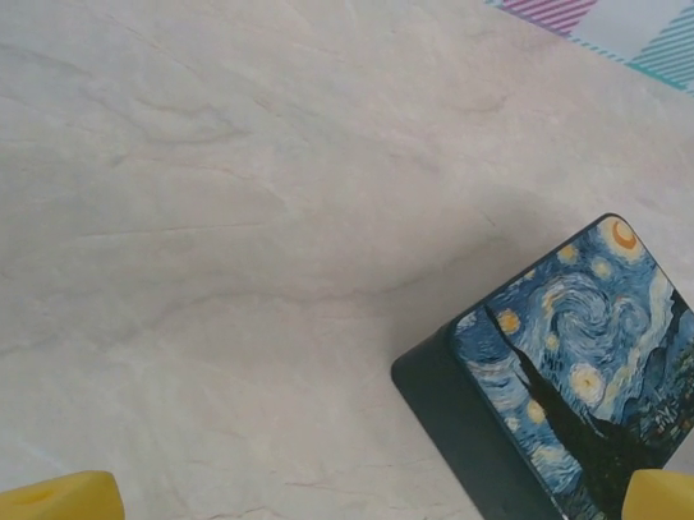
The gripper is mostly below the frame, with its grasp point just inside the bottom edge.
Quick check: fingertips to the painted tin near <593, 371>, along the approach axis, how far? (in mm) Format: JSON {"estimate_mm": 160}
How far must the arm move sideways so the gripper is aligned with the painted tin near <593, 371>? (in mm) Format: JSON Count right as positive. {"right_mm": 121}
